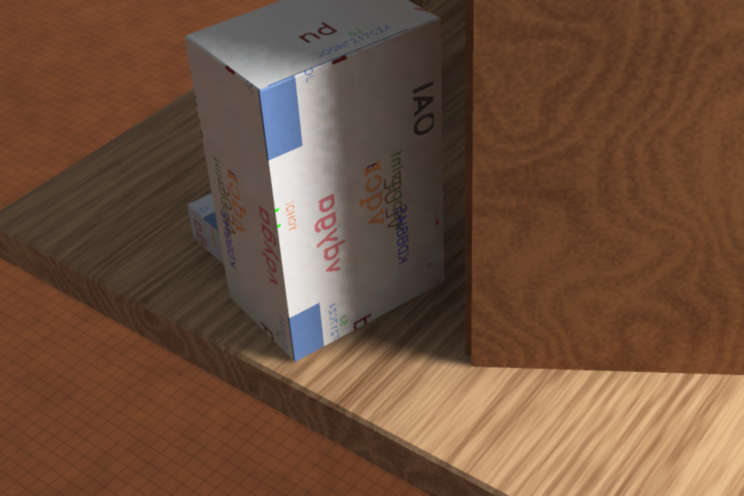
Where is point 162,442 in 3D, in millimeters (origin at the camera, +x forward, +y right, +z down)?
(1757, -327, 304)

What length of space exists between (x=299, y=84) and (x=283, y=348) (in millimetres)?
155

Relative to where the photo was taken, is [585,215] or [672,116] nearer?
[672,116]

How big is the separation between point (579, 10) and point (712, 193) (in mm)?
107

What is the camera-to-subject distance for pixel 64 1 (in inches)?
117.40

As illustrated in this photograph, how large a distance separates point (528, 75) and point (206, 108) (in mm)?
159

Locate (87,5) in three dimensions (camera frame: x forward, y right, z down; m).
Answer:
(2.957, -0.746, -0.638)

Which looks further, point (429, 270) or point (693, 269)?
point (429, 270)

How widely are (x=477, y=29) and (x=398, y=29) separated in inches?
2.76

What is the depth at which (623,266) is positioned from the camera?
1.696ft

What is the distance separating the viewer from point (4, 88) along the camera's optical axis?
8.658ft

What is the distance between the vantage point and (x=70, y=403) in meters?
1.834

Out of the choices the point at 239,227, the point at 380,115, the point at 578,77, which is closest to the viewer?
the point at 578,77

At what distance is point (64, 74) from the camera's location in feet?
8.778

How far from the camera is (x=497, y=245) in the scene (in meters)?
0.516

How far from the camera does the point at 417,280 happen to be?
60.2 cm

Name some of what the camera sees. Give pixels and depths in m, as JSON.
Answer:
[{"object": "box", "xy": [324, 160], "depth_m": 0.517}]

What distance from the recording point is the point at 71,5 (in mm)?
2962
